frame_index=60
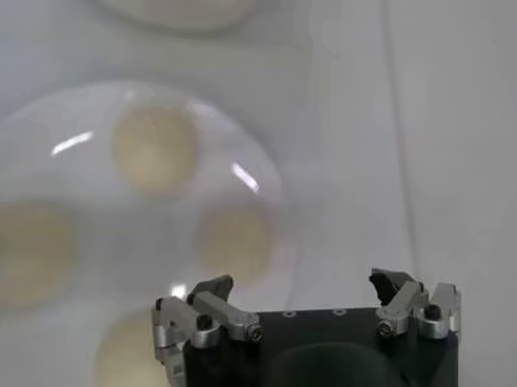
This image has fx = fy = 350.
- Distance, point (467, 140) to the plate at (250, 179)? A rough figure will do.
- Approx. 299 mm
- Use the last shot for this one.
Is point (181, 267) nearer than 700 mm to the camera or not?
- Yes
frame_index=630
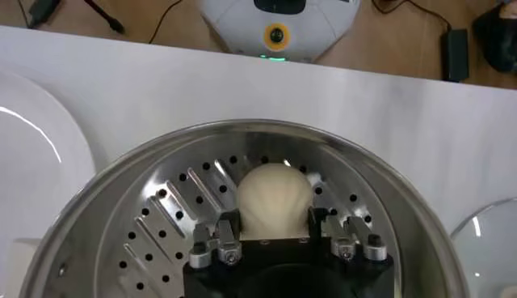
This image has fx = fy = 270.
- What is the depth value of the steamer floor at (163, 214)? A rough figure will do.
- Approx. 233 mm
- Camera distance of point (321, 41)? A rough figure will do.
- Approx. 877 mm
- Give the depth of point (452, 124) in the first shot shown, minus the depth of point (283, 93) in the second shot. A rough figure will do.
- 90 mm
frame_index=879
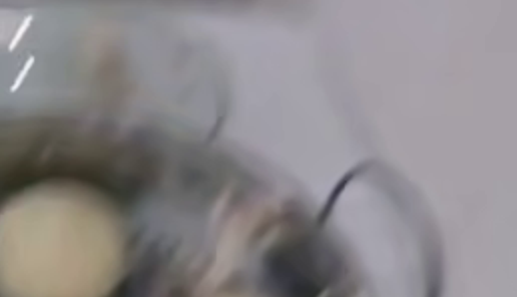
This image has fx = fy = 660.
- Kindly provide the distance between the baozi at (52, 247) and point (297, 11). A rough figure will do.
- Approx. 686 mm
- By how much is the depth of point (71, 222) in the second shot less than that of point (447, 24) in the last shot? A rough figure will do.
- 469 mm
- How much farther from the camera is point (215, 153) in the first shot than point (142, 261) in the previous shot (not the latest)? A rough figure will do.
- 161 mm
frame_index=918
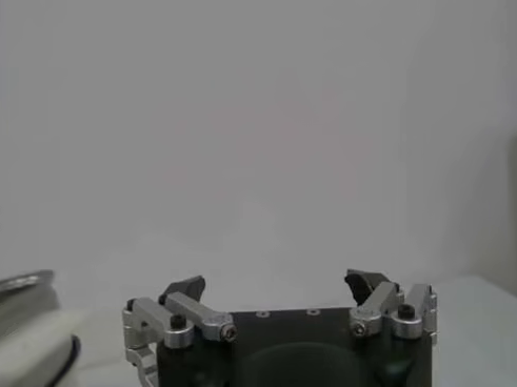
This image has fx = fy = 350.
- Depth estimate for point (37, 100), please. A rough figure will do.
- Approx. 599 mm
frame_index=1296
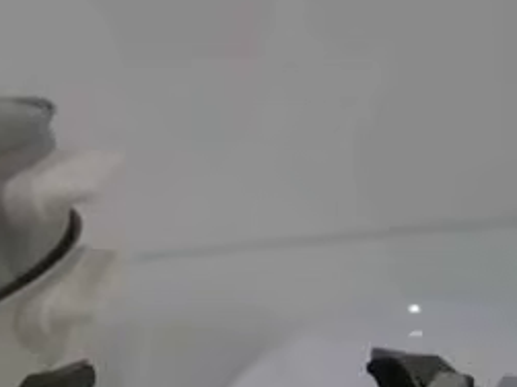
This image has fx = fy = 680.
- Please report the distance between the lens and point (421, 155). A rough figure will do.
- Approx. 730 mm
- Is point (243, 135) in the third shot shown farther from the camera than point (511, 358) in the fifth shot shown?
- Yes
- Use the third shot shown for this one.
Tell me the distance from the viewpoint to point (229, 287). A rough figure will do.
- Approx. 409 mm
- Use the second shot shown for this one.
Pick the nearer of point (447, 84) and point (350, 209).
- Point (350, 209)
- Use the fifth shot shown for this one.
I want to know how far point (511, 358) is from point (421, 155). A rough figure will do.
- Approx. 292 mm
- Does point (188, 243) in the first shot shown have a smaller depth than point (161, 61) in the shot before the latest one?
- Yes
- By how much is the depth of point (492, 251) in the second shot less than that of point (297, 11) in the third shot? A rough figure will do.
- 591 mm
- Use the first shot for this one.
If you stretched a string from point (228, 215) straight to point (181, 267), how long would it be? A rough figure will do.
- Approx. 77 mm
